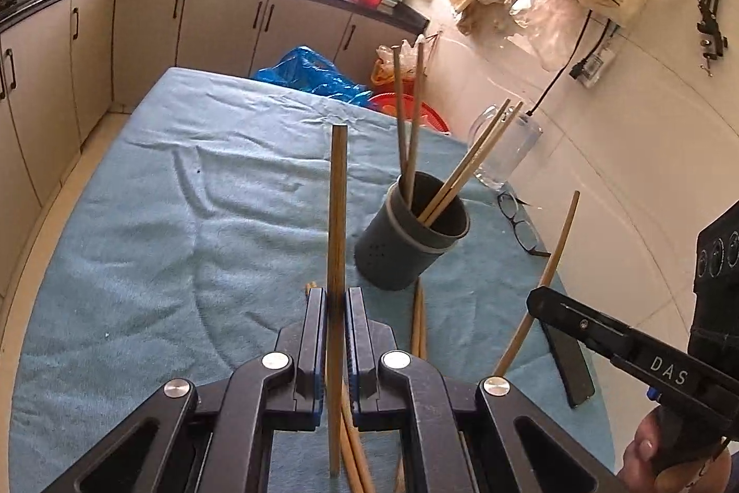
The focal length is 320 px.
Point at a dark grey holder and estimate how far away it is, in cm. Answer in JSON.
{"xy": [395, 249], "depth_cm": 28.2}
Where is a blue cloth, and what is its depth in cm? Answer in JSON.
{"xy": [192, 244], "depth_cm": 27.5}
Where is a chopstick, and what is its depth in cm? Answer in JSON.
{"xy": [508, 357], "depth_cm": 16.0}
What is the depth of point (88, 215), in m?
0.24
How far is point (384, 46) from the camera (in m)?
1.19
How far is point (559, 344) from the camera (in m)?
0.34
